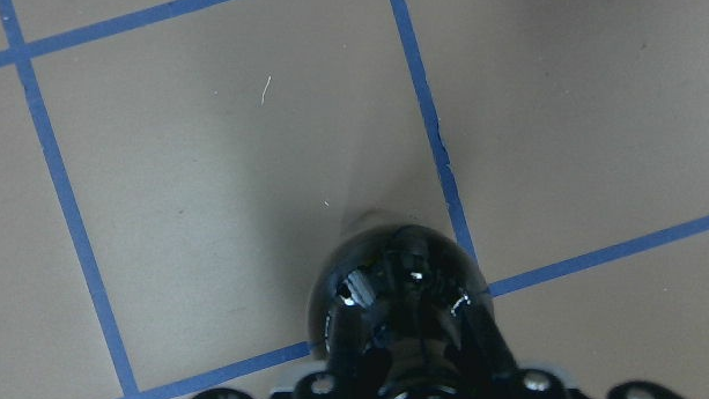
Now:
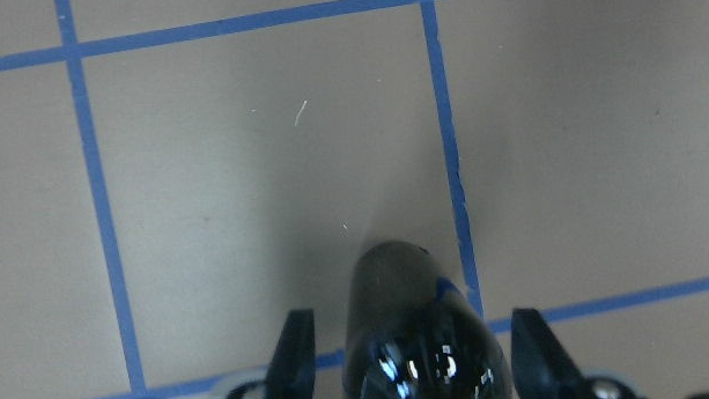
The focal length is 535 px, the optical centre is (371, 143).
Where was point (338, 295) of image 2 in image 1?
hidden
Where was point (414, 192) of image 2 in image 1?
[395, 159]
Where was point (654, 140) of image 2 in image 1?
[643, 76]
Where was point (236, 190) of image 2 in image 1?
[208, 177]
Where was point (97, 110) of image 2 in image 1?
[54, 110]
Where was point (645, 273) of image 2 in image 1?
[650, 218]
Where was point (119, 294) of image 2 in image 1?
[100, 298]
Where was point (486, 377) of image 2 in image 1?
moved
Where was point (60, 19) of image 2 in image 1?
[4, 20]
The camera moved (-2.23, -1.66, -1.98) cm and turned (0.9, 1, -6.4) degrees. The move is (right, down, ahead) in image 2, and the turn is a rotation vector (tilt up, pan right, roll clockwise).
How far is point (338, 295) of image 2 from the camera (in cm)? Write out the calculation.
Same point in image 1: hidden, so can't triangulate
Depth by eye ~ 37.5 cm
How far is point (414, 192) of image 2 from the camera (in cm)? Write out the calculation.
Same point in image 1: (395, 159)
Lens distortion: small
With the camera's turn undone = (395, 159) rotated by (-0.9, -1, 6.4) degrees = (383, 169)
Parallax in x = 383 - 414 = -31 px
Pixels from centre = 383 - 371 = 12 px
Depth = (focal length * move right - pixels from centre * move ahead) / parallax = (535 * (-2.23) - 12 * (-1.98)) / (-31) = (-1193.05 - (-23.76)) / (-31) = -1169.29 / (-31) = 37.7 cm
